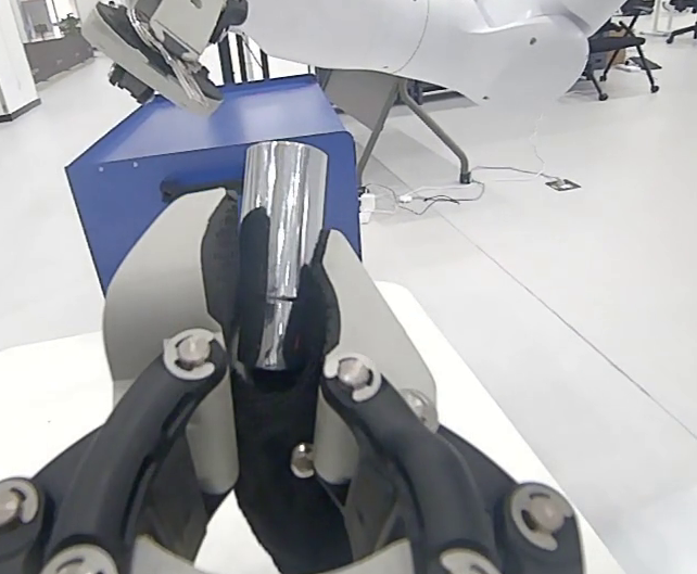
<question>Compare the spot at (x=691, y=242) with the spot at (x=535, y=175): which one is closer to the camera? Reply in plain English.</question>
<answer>The spot at (x=691, y=242).</answer>
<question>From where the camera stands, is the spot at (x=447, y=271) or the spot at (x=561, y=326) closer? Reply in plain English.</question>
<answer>Looks like the spot at (x=561, y=326).</answer>
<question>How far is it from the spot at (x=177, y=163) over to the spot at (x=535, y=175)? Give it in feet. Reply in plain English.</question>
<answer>About 8.2 feet.</answer>
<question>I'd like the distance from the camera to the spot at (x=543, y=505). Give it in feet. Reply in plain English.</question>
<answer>Somewhere near 0.3 feet.</answer>
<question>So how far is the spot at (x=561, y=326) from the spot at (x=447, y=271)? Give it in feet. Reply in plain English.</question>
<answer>Best guess: 1.5 feet.</answer>
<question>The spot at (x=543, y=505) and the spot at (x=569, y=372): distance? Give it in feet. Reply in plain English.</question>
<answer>roughly 5.1 feet</answer>
